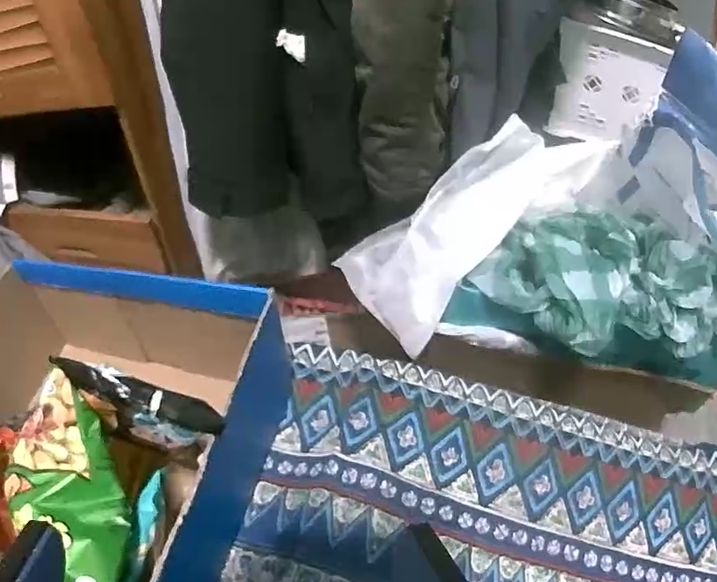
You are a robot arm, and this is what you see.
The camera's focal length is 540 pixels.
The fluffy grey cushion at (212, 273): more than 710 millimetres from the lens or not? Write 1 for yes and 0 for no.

no fluffy grey cushion visible

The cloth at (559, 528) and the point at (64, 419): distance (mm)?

324

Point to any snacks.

(61, 493)

